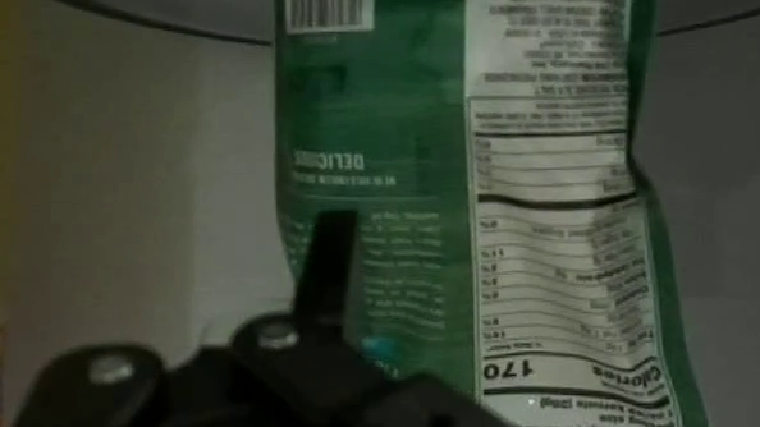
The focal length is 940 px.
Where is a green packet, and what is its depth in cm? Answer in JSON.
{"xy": [459, 51], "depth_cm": 23.9}
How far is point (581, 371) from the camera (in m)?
0.25
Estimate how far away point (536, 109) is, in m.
0.24
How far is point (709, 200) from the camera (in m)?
0.48
